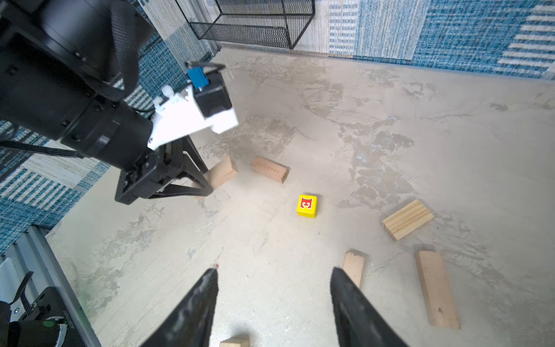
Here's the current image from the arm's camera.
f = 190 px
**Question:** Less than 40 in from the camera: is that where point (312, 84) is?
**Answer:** yes

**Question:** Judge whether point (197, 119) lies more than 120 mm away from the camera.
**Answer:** yes

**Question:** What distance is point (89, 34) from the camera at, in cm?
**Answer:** 13.9 cm.

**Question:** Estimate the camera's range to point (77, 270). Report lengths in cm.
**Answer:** 39.2 cm.

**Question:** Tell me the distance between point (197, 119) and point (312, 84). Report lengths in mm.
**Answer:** Somewhere around 366 mm.

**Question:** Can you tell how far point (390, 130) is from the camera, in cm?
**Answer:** About 36.4 cm from the camera.

